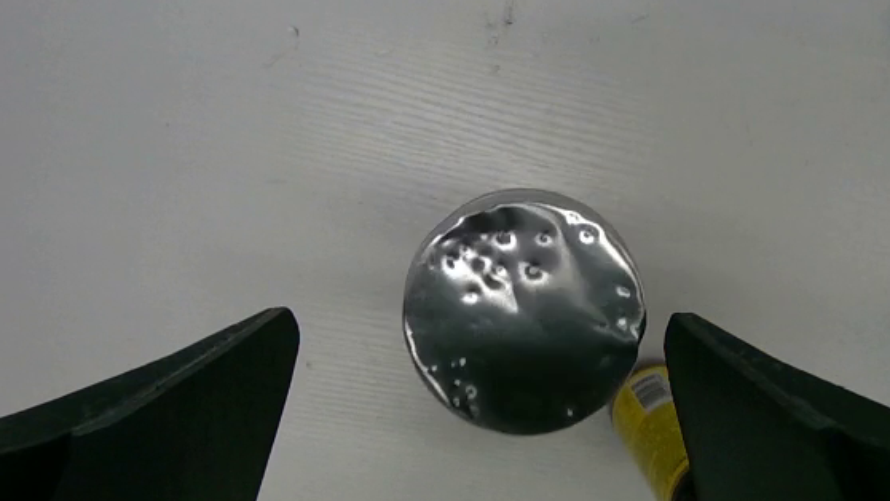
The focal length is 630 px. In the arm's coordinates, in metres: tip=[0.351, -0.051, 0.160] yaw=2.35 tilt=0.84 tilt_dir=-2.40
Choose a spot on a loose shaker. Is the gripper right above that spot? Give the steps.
Loose shaker: pixel (525, 310)
Where the gripper would land: (479, 323)
Error right in the image ≈ 0.010 m
Error up in the image ≈ 0.004 m
Image right, in the arm's axes = (cos(yaw), sin(yaw)) = (cos(2.35), sin(2.35)) = (-0.703, 0.711)
Image up, in the arm's axes = (-sin(yaw), cos(yaw)) = (-0.711, -0.703)
Move = error right × image right + error up × image up = 0.010 × (-0.703, 0.711) + 0.004 × (-0.711, -0.703) = (-0.010, 0.004) m
Goal = tip + move = (0.351, -0.051) + (-0.010, 0.004) = (0.341, -0.047) m
Distance to move = √((-0.010)² + 0.004²) = 0.011 m
Lined up (within 0.02 m)? 0.011 < 0.02, so yes
